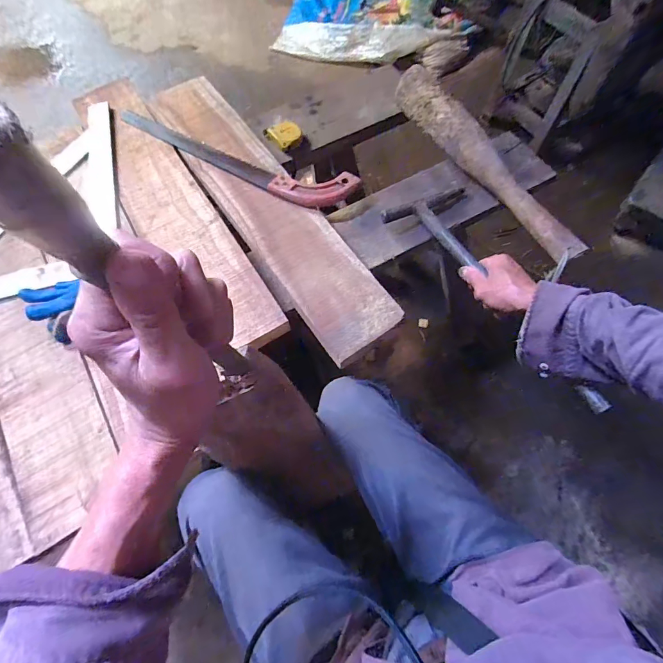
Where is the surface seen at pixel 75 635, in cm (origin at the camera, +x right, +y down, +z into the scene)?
(-13.3, 15.8, 20.4)

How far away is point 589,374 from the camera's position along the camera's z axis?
471 millimetres

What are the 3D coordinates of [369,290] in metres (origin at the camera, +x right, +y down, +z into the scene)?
(0.057, -0.062, 0.590)

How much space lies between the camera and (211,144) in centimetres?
73.6

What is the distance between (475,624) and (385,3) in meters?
2.066

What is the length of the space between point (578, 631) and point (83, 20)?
299.9 cm

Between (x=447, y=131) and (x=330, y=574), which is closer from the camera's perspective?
(x=330, y=574)

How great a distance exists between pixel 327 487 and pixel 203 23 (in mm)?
2149

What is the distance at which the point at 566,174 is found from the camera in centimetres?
126.8

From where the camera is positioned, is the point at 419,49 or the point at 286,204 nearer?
the point at 286,204

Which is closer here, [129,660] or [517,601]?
[129,660]

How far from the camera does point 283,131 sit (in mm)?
754

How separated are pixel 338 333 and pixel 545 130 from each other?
3.970ft

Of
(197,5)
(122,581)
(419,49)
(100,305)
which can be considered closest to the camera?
(100,305)

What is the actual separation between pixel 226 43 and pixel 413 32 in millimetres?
893

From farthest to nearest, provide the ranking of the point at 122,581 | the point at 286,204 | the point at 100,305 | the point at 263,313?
the point at 286,204
the point at 263,313
the point at 122,581
the point at 100,305

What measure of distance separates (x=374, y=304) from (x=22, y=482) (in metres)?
0.519

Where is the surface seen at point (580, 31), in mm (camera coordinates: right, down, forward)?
(686, -826, 1078)

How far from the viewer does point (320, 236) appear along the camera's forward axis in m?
0.623

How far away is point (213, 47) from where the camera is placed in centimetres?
183.3

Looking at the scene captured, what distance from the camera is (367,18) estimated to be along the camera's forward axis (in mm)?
1602

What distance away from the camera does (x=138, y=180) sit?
2.286 feet

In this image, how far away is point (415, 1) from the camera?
1.571 metres
